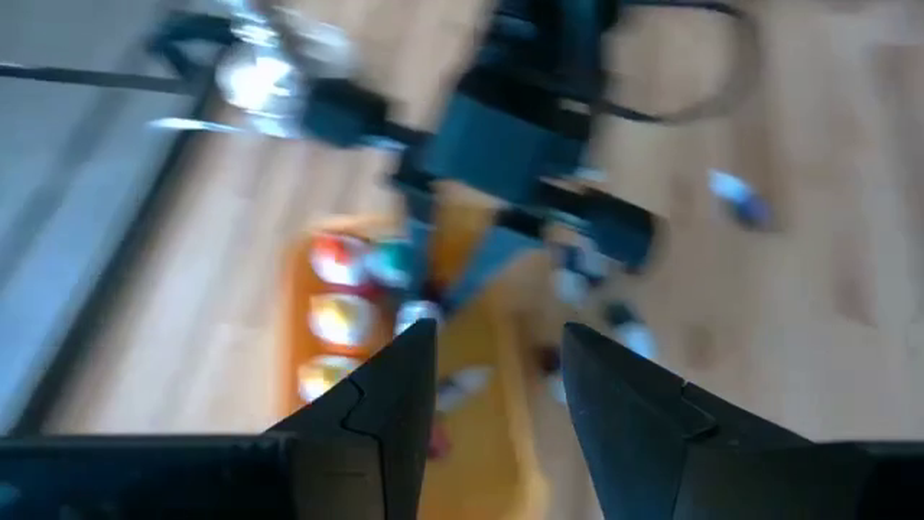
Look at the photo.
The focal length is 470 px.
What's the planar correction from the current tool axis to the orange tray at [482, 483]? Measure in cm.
right: 0.1 centimeters; down: 18.6 centimeters
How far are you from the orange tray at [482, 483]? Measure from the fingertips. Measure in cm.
about 23.5 centimeters
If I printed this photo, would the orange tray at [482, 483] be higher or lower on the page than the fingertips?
lower
